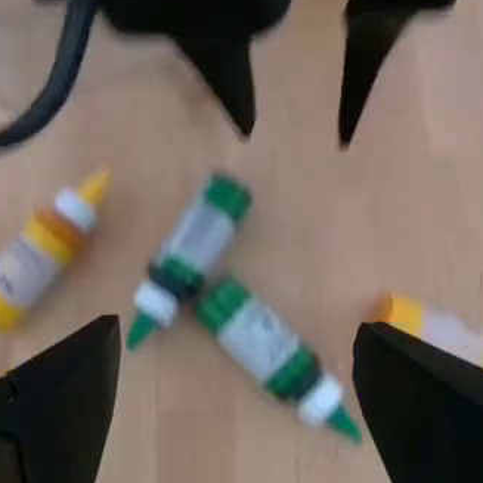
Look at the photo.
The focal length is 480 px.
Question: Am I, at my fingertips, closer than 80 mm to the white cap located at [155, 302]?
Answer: no

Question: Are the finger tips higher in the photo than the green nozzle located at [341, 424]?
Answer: yes

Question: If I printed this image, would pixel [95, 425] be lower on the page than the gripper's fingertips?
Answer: yes

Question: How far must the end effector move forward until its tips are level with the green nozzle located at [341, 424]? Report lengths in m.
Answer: 0.118 m

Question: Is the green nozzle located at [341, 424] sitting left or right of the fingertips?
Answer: right

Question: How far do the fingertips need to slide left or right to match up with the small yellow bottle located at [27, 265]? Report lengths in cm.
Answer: left 11.1 cm

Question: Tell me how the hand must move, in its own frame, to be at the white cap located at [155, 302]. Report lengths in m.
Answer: left 0.033 m, then down 0.068 m, then forward 0.157 m

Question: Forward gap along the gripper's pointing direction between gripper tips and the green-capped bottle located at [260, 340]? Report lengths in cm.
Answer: 13.8 cm

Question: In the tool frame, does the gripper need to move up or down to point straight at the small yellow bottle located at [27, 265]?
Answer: down

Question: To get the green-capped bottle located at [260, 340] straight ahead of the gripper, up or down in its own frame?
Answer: down

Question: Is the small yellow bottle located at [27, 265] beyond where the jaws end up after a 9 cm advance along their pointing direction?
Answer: yes

